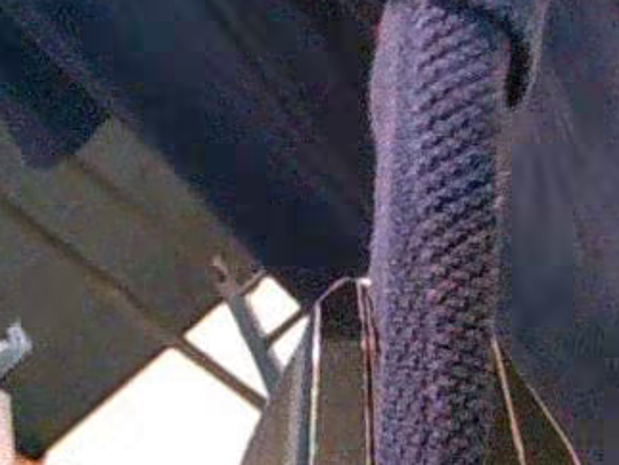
The spot at (480, 349) has a depth from the camera of 6.5 cm.
The spot at (487, 345) appears at a camera distance of 6.5 cm.
Measured from the camera, the spot at (137, 127) is 61.6 cm away.
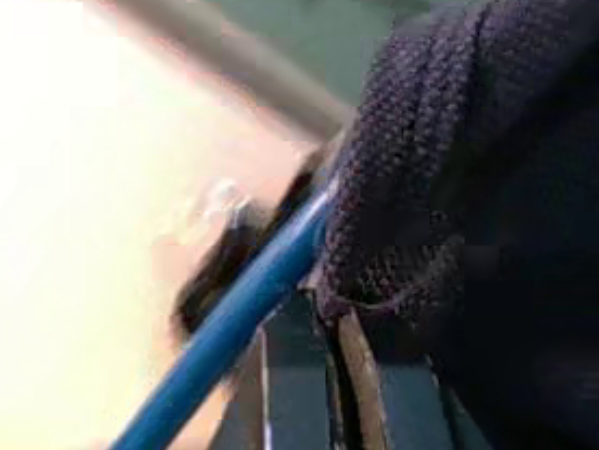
The spot at (430, 146) has a depth from the camera of 8.9 cm.
The spot at (387, 292) appears at a camera distance of 9.5 cm.
Measured from the camera, the spot at (528, 235) is 9.6 cm away.
